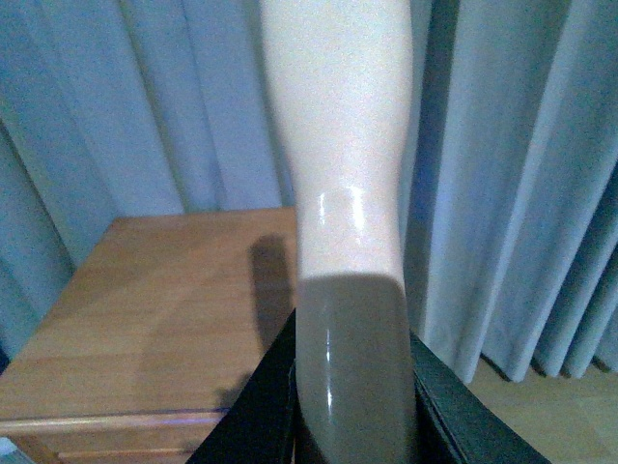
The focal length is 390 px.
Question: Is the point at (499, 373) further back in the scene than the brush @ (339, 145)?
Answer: yes

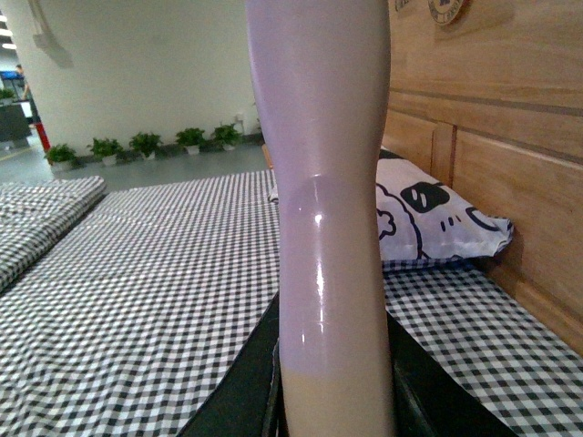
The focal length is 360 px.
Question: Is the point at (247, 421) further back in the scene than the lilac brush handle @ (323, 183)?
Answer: no

